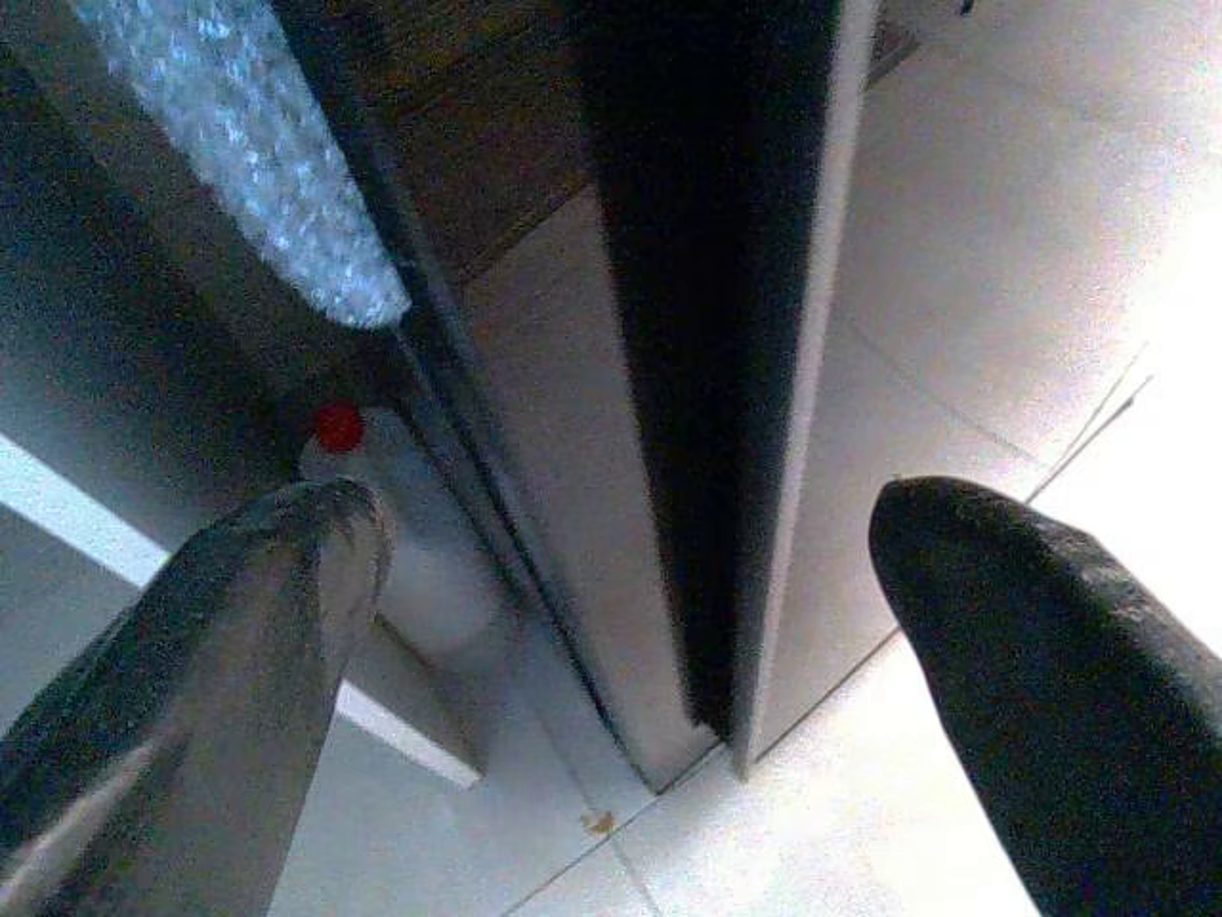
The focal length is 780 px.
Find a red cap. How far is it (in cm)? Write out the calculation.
Location: (337, 421)
Endpoints: (316, 426), (363, 426)
Apparent size = 363 - 316 = 47 px
Real size ~ 3.5 cm
Distance = focal length * real size / apparent size = 780 * 3.5 / 47 = 58.1 cm
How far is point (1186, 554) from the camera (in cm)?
78.0
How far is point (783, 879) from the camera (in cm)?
67.1
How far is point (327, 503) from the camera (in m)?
0.09
